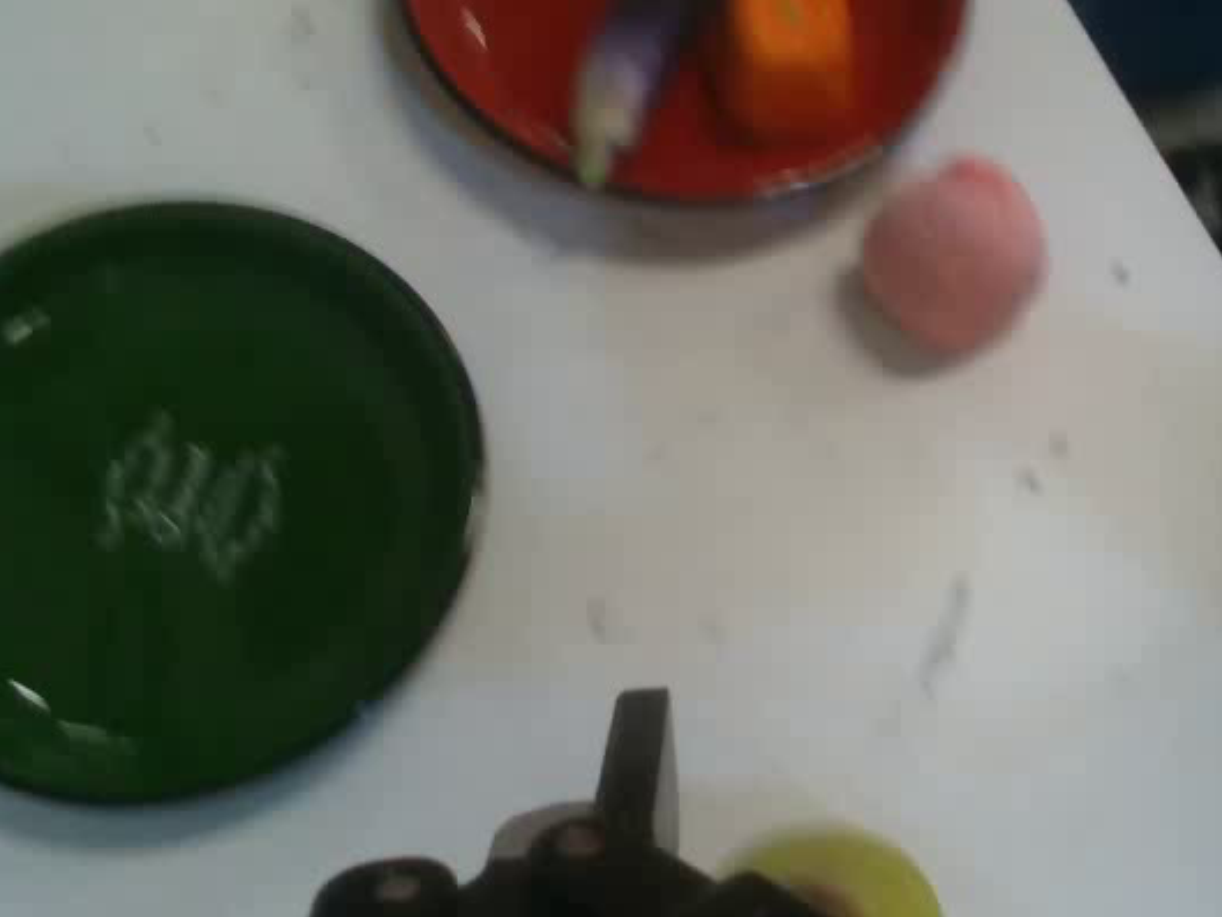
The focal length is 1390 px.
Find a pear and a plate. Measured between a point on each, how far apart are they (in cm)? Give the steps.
Pear: pixel (851, 885), depth ≈ 47.6 cm
Plate: pixel (209, 500), depth ≈ 52.0 cm
Difference across the image ≈ 26.7 cm
Depth difference = 52.0 - 47.6 = 4.4 cm
Distance = √(difference across the image² + depth difference²) = √(26.7² + 4.4²) = 27.1 cm
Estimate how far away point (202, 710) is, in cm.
48.7
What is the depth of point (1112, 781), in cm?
51.5
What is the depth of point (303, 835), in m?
0.48
